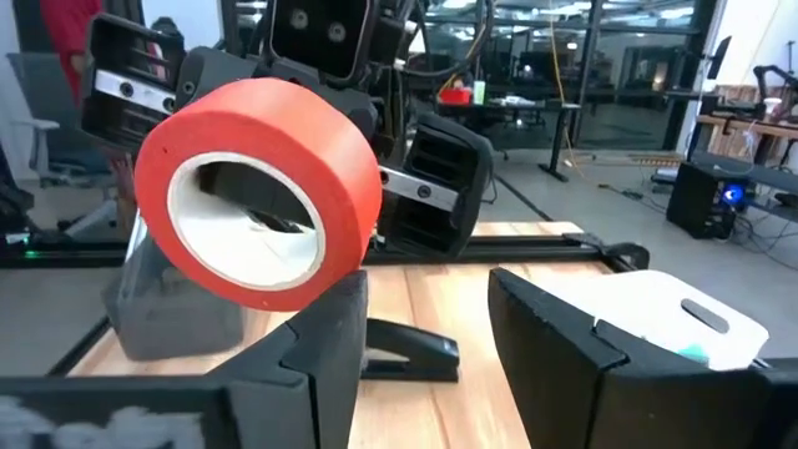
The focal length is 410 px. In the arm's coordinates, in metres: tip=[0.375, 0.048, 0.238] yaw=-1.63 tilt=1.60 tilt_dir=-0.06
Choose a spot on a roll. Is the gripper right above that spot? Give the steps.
Roll: pixel (256, 187)
Where the gripper would land: below the image
Gap right in the image ≈ -0.051 m
Gap up in the image ≈ 0.017 m
Image right, in the arm's axes = (cos(yaw), sin(yaw)) = (cos(-1.63), sin(-1.63)) = (-0.059, -0.998)
Image up, in the arm's axes = (-sin(yaw), cos(yaw)) = (0.998, -0.059)
Move = gap right * image right + gap up * image up = -0.051 * (-0.059, -0.998) + 0.017 * (0.998, -0.059) = (0.020, 0.050) m
Goal = tip + move = (0.375, 0.048) + (0.020, 0.050) = (0.395, 0.098) m
Distance to move = sqrt(0.020^2 + 0.050^2) = 0.054 m
Lined up (within 0.02 m)? 0.054 >= 0.02, so no
